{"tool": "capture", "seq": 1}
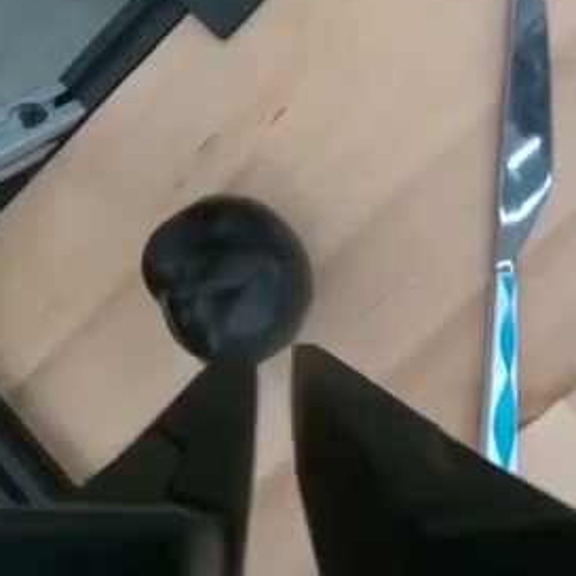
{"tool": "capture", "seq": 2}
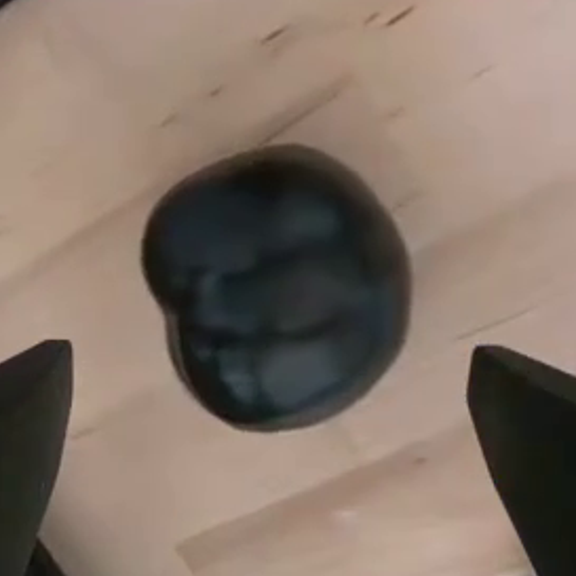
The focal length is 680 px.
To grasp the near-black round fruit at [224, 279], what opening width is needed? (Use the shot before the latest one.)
about 1.9 inches

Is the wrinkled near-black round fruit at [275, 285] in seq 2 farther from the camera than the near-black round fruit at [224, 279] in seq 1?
no

